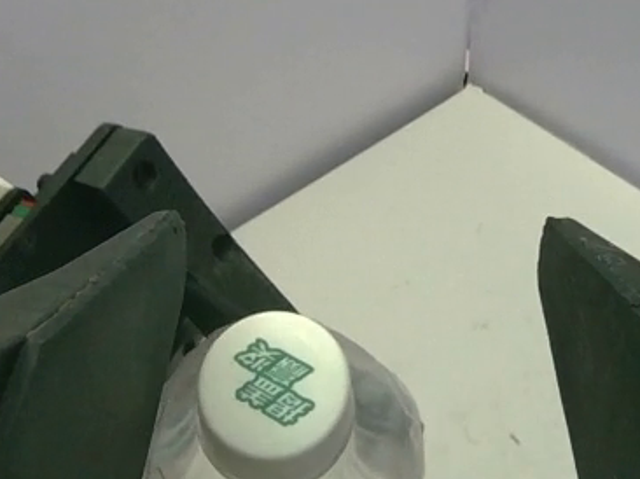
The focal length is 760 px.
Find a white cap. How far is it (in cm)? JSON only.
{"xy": [273, 373], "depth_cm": 14.3}
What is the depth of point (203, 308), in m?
0.21
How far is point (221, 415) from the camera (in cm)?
13.7
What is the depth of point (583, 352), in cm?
11.7
